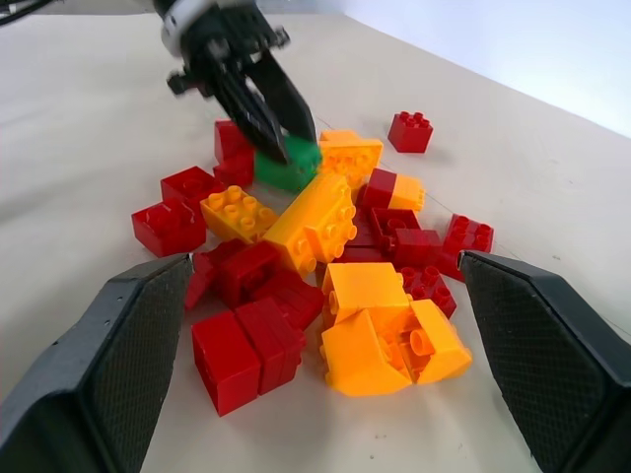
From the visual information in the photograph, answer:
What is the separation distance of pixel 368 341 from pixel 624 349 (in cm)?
12.7

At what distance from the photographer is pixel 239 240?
23.2 centimetres

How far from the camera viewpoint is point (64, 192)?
27.5 centimetres

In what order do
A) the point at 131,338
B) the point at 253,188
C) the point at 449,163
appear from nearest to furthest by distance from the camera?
the point at 131,338
the point at 253,188
the point at 449,163

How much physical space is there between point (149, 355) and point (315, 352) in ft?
0.460

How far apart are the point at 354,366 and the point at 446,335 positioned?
0.049 meters

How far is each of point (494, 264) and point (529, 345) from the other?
0.021 metres

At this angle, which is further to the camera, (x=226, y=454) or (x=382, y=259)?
(x=382, y=259)

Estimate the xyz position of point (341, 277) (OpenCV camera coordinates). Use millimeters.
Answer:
(17, 22, 204)

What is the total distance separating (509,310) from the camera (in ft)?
0.261

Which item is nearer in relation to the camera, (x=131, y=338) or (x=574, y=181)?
(x=131, y=338)

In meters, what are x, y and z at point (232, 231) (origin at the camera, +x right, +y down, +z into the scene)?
(-0.047, -0.003, 0.238)

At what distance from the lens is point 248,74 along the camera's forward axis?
0.928 ft

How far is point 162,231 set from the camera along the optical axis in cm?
22.1

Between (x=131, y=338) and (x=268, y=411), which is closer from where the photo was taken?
(x=131, y=338)

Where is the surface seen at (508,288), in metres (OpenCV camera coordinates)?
(0.041, 0.011, 0.080)

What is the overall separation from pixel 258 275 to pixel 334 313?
0.045 metres

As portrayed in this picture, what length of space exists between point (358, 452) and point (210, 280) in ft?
0.362

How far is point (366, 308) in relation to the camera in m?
0.192

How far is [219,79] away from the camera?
23.6 centimetres

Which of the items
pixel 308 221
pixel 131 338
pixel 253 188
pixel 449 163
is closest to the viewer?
pixel 131 338

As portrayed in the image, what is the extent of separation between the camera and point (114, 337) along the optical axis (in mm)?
62

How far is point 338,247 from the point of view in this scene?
0.234 metres
